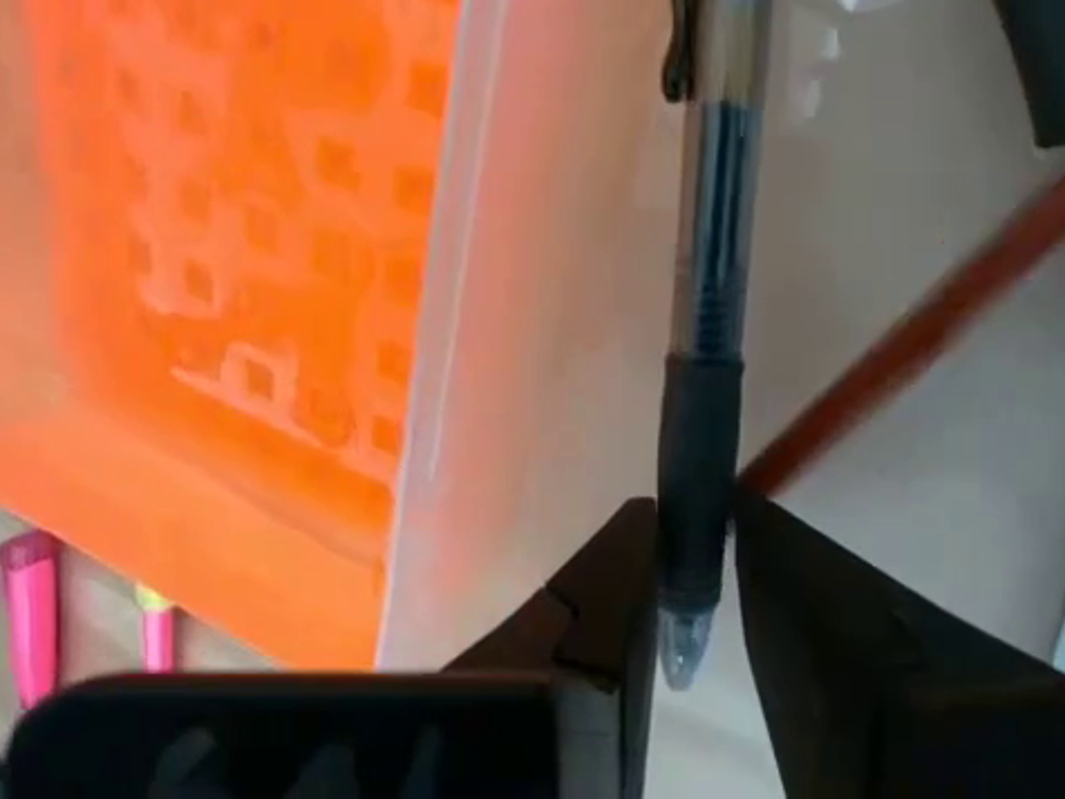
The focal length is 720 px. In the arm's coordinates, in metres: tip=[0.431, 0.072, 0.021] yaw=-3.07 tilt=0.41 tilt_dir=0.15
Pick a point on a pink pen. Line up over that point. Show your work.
Pink pen: pixel (27, 553)
Spot straight below the gripper: (694, 522)
Offset right in the image ≈ -0.209 m
Offset up in the image ≈ -0.066 m
Image right, in the arm's axes = (cos(yaw), sin(yaw)) = (cos(-3.07), sin(-3.07)) = (-0.997, -0.072)
Image up, in the arm's axes = (-sin(yaw), cos(yaw)) = (0.072, -0.997)
Move = offset right · image right + offset up · image up = -0.209 · (-0.997, -0.072) + (-0.066) · (0.072, -0.997) = (0.204, 0.081) m
Goal = tip + move = (0.431, 0.072) + (0.204, 0.081) = (0.635, 0.153) m
Distance to move = √(0.204² + 0.081²) = 0.219 m
Lined up already (within 0.02 m)? 0.219 ≥ 0.02, so no
